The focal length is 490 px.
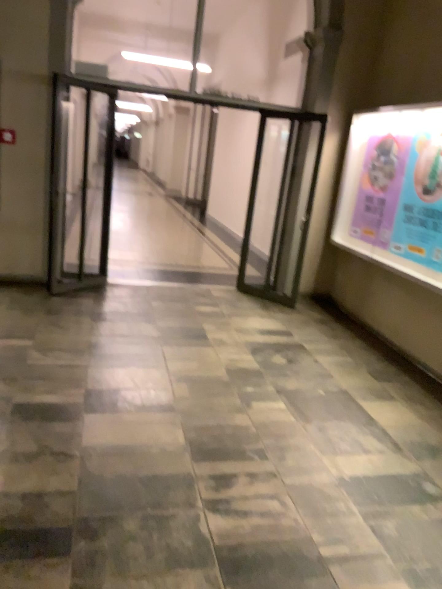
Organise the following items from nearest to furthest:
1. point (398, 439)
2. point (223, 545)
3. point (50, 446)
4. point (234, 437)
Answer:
point (223, 545), point (50, 446), point (234, 437), point (398, 439)

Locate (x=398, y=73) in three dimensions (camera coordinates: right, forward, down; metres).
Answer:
(1.74, 4.82, -2.09)

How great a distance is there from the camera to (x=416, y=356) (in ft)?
14.4

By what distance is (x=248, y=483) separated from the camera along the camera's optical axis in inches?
99.9

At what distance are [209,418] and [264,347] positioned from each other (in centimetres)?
142

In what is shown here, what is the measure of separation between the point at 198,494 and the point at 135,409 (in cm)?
85

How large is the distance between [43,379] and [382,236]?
339 cm

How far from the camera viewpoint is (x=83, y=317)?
14.9 ft

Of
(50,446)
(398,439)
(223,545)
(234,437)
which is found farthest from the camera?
(398,439)

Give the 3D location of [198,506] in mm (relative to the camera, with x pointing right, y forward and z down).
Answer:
(-104, 2322, 1025)

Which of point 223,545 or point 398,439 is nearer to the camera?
point 223,545

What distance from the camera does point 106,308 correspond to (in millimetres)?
4848

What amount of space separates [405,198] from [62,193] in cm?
329

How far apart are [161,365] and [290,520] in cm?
173

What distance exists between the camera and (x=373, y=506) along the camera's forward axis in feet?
8.13

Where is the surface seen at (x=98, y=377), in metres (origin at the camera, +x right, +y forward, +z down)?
(-0.85, 3.46, 0.62)

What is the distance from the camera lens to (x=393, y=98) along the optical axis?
4836 millimetres

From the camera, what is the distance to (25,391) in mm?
3145

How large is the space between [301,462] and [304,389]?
973 millimetres

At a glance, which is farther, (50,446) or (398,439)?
(398,439)

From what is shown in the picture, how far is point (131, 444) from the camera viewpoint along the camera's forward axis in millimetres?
2736

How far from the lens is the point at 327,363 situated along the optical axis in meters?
4.23

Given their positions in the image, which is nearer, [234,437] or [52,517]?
[52,517]
